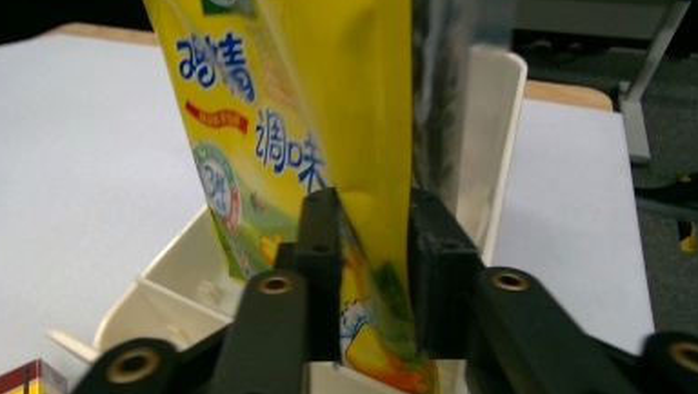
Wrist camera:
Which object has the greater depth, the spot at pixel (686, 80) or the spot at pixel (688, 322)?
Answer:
Out of the spot at pixel (686, 80) and the spot at pixel (688, 322), the one further from the camera is the spot at pixel (686, 80).
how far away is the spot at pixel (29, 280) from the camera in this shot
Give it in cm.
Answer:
The z-distance from the camera to the spot at pixel (29, 280) is 24.2 centimetres.
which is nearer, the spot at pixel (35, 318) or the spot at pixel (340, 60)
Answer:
Comparing the spot at pixel (35, 318) with the spot at pixel (340, 60), the nearer to the camera is the spot at pixel (340, 60).
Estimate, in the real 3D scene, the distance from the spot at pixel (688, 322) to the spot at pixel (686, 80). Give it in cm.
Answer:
The distance separating the spot at pixel (688, 322) and the spot at pixel (686, 80) is roughly 125.5 centimetres.
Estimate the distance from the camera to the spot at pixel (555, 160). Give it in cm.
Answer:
The scene depth at the spot at pixel (555, 160) is 30.8 centimetres.
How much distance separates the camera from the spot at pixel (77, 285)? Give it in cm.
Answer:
Along the camera's viewing axis, the spot at pixel (77, 285) is 23.8 centimetres out.
